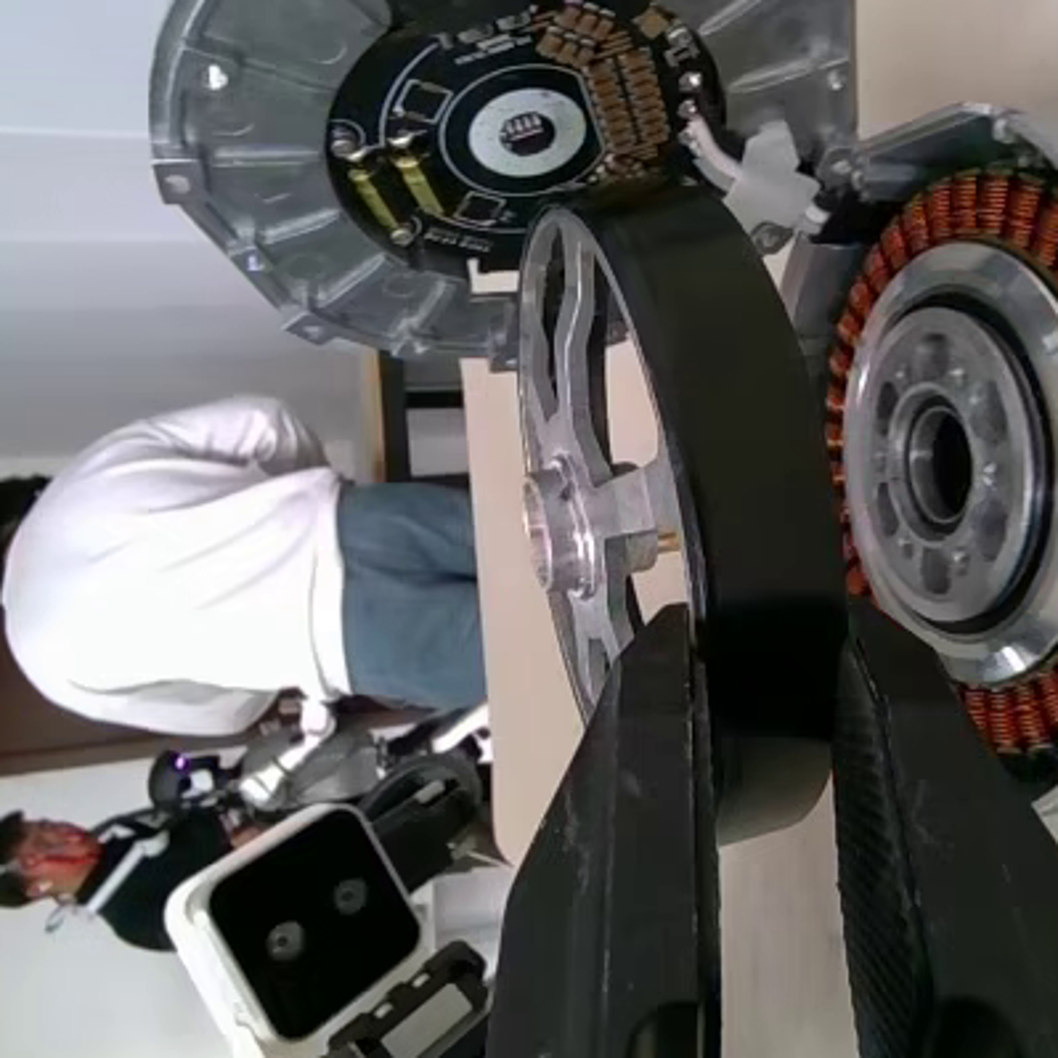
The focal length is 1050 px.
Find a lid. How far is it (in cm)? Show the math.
Pixel: (449, 43)
Edge pixels: (152, 102), (855, 102)
Size in the image = 855 - 152 = 703 px
Physical size ≈ 8.4 cm
Distance = focal length * physical size / size in the image = 1050 * 8.4 / 703 = 12.5 cm
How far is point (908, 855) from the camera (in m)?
0.066
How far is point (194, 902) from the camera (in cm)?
22.8
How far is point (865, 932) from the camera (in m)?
0.072
